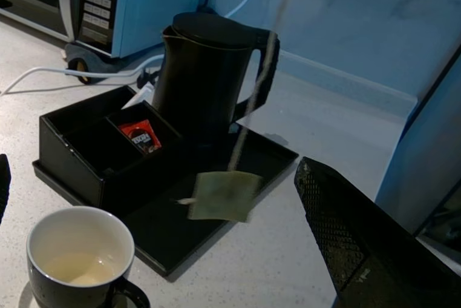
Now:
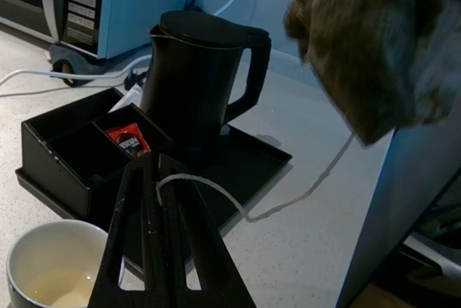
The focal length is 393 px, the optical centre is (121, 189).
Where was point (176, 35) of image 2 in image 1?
[188, 36]
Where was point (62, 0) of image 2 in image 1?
[78, 1]
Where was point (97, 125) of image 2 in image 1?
[110, 120]
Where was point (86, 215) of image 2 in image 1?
[99, 205]
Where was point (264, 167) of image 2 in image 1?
[272, 165]
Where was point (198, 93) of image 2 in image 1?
[208, 92]
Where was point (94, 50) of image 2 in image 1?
[108, 49]
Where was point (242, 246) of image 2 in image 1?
[247, 238]
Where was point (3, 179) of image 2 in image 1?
[20, 171]
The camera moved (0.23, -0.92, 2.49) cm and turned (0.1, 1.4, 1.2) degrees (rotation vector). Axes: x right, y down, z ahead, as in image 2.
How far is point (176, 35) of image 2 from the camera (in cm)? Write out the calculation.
Match in image 1: (188, 36)
Lens distortion: small
Corrected for the turn = (188, 36) rotated by (-0.1, -1.4, -1.2) degrees = (175, 36)
Shift in x = 175 - 176 = -1 px, too small to triangulate
Depth ≈ 47.7 cm
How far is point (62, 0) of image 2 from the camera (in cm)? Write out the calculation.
Match in image 1: (78, 1)
Lens distortion: small
Corrected for the turn = (78, 1) rotated by (-0.1, -1.4, -1.2) degrees = (64, 2)
Shift in x = 64 - 62 = 2 px, too small to triangulate
Depth ≈ 73.7 cm
